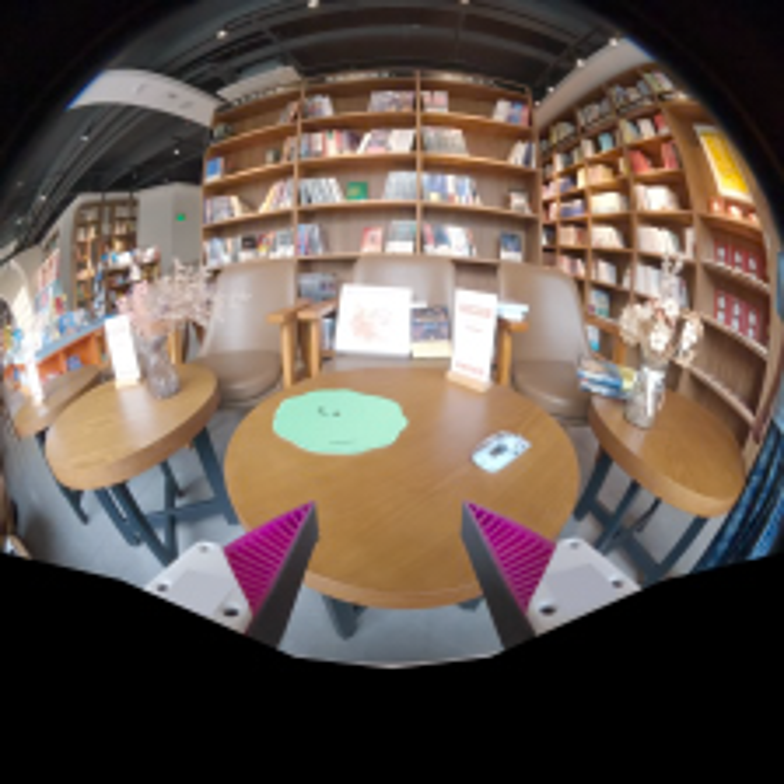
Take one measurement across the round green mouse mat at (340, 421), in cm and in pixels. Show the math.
True size ≈ 24.7 cm
Edges: (274, 421), (407, 421)
Size in the image = 407 − 274 = 133 px
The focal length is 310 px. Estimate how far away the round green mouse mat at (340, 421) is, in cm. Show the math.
Depth = focal length × true size ÷ size in the image = 310 × 24.7 ÷ 133 = 57.6 cm
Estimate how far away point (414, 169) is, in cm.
189.8
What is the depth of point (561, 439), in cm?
50.0
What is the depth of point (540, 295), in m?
1.225
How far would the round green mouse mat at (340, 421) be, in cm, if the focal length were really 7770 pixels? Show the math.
Depth = focal length × true size ÷ size in the image = 7770 × 24.7 ÷ 133 = 1443.0 cm
